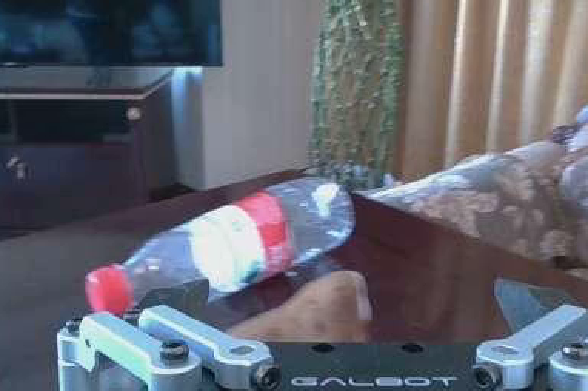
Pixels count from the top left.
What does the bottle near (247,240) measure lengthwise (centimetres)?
21.3
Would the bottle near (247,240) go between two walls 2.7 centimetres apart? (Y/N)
N
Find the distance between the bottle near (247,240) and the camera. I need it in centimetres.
43.4
